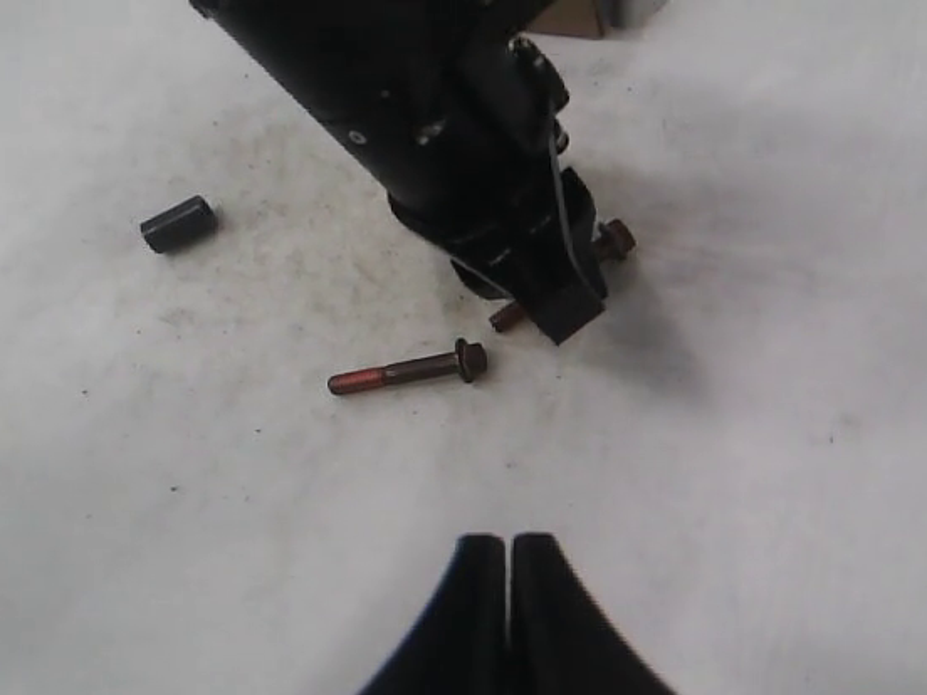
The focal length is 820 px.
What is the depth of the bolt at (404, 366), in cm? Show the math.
Physical span ~ 7.0 cm
Opposite edges: (338, 374), (485, 358)
Span in the image = sqrt((485 - 338)**2 + (374 - 358)**2) = 148 px
Depth = focal length * physical span / span in the image = 820 * 7.0 / 148 = 38.8 cm
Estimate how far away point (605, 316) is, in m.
0.364
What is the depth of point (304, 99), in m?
0.242
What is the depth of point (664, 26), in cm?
41.3
